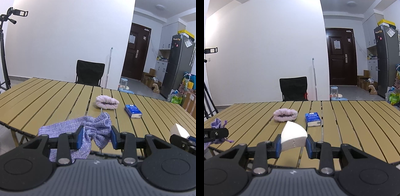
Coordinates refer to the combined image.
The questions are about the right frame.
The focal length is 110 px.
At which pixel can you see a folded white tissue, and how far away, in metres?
(294, 136), 0.126 metres

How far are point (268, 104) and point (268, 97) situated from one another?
1369mm

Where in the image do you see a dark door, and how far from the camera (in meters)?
(341, 57), 3.796 meters

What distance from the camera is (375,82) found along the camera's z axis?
10.063 feet

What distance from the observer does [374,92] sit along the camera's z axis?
272.1cm

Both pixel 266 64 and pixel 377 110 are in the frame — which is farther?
pixel 266 64

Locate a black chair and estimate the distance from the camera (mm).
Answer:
(293, 89), 1486 mm

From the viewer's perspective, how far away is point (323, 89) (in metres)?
1.914

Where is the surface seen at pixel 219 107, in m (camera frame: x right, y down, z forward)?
(-2.049, 0.181, 2.337)

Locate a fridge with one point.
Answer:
[389,60]

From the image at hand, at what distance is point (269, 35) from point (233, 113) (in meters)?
1.664

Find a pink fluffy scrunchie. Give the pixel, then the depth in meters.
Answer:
(285,114), 0.490 meters

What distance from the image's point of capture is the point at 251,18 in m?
1.681

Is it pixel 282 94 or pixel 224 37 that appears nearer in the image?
pixel 282 94

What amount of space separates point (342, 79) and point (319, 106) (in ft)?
12.072

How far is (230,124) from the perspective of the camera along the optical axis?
1.602 feet

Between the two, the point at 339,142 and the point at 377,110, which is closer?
the point at 339,142

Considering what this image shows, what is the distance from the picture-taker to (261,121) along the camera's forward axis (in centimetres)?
50.7

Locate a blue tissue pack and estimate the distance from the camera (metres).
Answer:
(312,119), 0.438 metres

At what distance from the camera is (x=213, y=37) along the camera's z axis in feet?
6.079

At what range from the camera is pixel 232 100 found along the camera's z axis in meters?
2.228

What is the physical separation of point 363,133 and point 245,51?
2.269 metres

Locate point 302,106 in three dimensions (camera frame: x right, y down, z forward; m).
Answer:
(0.004, 0.052, 0.661)
